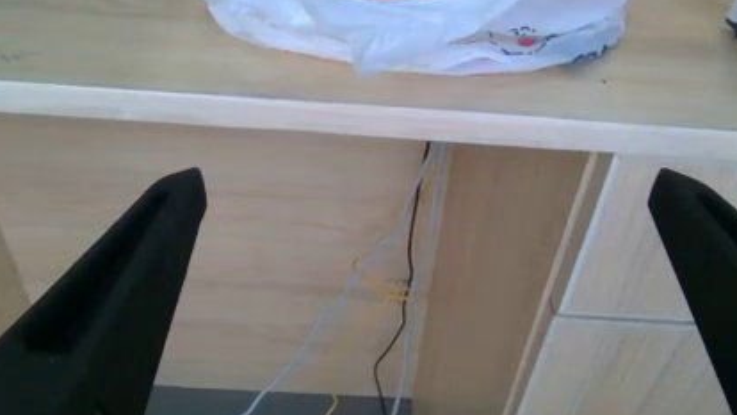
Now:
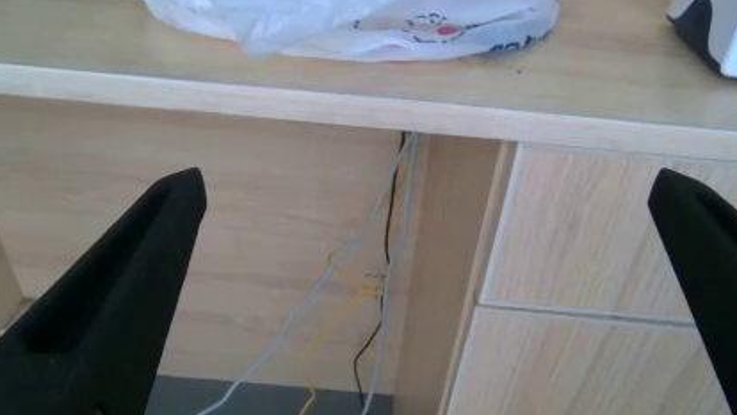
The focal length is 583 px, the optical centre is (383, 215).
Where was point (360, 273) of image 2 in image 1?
[384, 278]
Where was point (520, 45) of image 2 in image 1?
[598, 54]
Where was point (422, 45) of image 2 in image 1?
[511, 57]
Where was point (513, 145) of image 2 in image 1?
[607, 156]
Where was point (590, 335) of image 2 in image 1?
[663, 340]
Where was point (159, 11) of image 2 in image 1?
[232, 26]
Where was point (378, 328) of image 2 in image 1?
[401, 333]
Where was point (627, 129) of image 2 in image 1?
[723, 138]
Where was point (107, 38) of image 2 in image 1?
[186, 56]
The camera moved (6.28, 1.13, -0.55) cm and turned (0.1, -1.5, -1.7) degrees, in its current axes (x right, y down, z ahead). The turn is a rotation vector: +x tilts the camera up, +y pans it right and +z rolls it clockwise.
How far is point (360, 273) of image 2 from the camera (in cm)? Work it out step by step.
Same point in image 1: (384, 278)
Lens distortion: small
With the camera's turn undone = (384, 278) rotated by (-0.1, 1.5, 1.7) degrees = (397, 279)
Parallax in x = 397 − 360 = 37 px
Pixels from centre = 397 − 383 = 14 px
Depth = (focal length × move right − pixels from centre × move ahead) / parallax = (583 × 6.28 − 14 × (-0.55)) / 37 = (3661.24 − (-7.7)) / 37 = 3668.94 / 37 = 99.2 cm
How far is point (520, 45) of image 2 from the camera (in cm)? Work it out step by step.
Same point in image 1: (598, 54)
Lens distortion: small
With the camera's turn undone = (598, 54) rotated by (-0.1, 1.5, 1.7) degrees = (620, 60)
Parallax in x = 620 − 520 = 100 px
Pixels from centre = 620 − 383 = 237 px
Depth = (focal length × move right − pixels from centre × move ahead) / parallax = (583 × 6.28 − 237 × (-0.55)) / 100 = (3661.24 − (-130.35)) / 100 = 3791.59 / 100 = 37.9 cm
